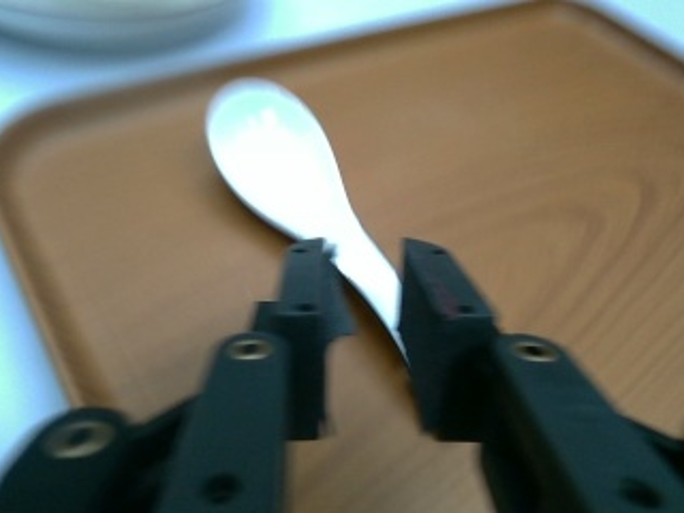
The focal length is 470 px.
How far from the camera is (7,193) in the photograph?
18.1cm

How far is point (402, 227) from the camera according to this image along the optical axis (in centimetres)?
20.6

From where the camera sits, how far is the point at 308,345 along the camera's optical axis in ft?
0.257

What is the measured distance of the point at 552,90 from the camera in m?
0.274

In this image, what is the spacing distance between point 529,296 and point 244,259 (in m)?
0.120

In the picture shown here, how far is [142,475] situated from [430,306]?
5.2cm

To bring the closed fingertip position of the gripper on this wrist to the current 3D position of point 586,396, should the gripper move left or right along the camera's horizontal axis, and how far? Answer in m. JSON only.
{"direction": "right", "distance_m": 0.029}

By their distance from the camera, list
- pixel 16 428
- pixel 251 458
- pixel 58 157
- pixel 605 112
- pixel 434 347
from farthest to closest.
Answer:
pixel 605 112
pixel 58 157
pixel 16 428
pixel 434 347
pixel 251 458

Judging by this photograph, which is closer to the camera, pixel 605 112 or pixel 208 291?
pixel 208 291

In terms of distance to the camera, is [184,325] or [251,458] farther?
[184,325]

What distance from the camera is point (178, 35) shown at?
0.797ft

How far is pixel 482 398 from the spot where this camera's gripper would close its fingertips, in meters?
0.042

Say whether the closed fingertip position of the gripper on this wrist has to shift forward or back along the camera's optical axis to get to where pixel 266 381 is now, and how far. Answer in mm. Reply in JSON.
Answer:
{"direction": "back", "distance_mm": 49}

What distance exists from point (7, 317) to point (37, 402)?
34mm

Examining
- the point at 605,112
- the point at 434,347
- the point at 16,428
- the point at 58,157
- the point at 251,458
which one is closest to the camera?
the point at 251,458

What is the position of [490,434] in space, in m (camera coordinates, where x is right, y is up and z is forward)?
(0.024, -0.028, 0.075)

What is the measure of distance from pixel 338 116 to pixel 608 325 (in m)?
0.155

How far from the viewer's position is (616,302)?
20.7 centimetres

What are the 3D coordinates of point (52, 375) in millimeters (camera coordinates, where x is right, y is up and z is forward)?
(-98, -40, 151)

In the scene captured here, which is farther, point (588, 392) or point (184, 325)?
point (184, 325)

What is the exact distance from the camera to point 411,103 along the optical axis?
248 mm

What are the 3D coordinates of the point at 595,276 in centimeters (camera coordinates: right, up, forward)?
(11.3, -0.9, 21.2)

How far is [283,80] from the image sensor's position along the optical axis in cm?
24.0

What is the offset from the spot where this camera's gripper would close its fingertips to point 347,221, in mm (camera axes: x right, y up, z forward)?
(-2, 22, 78)

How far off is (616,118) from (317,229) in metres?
0.198

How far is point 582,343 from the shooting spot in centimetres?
19.3

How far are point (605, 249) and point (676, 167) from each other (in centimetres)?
8.2
